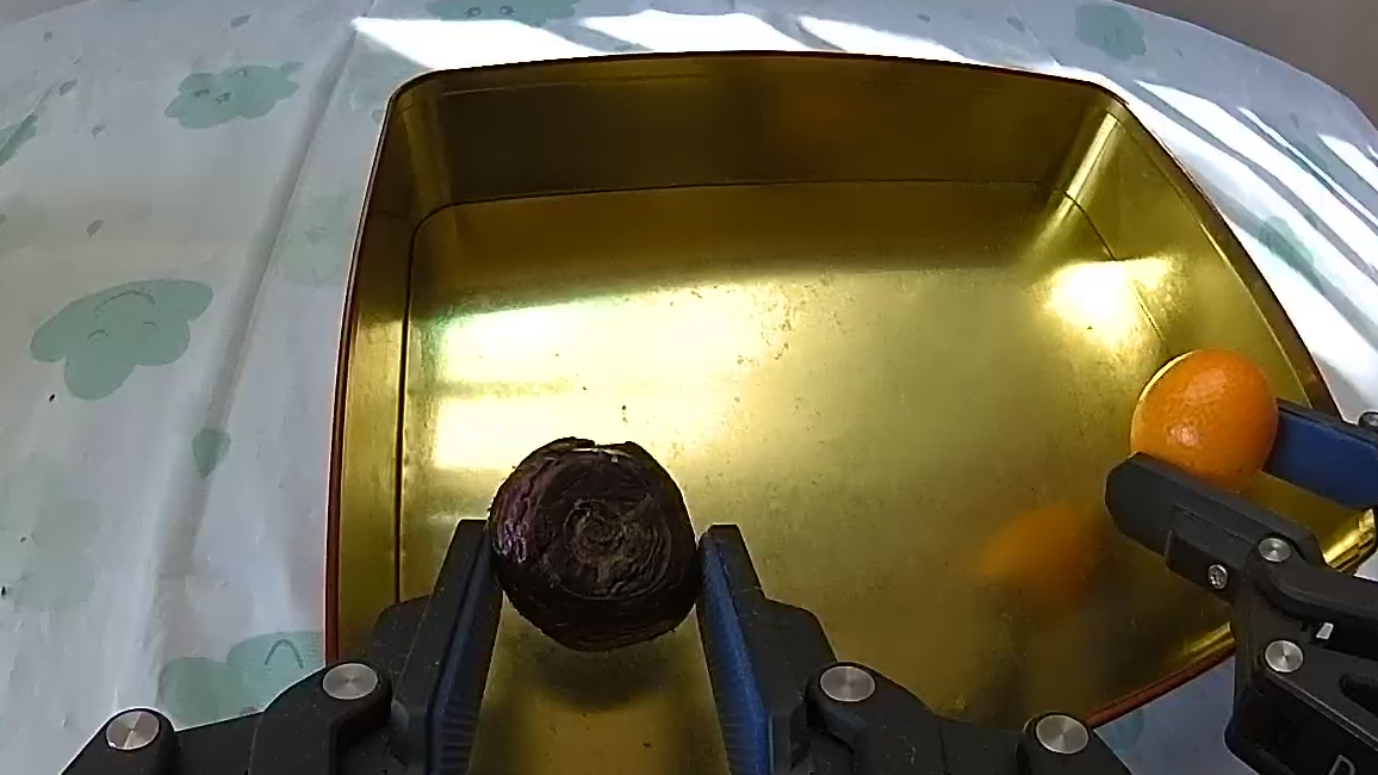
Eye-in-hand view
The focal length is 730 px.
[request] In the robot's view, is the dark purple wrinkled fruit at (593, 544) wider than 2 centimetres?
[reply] yes
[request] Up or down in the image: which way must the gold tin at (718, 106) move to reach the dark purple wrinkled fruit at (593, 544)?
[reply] down
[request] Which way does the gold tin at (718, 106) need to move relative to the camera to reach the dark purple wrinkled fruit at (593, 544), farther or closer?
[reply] closer
